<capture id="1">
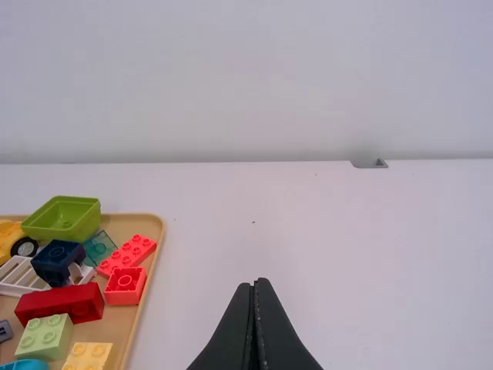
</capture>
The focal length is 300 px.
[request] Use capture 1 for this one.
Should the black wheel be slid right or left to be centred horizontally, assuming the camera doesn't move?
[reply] right
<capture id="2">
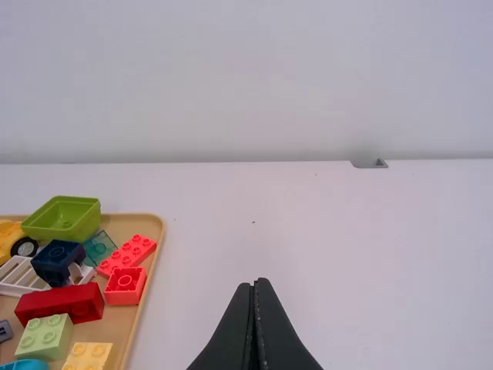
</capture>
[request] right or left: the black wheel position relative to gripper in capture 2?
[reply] left
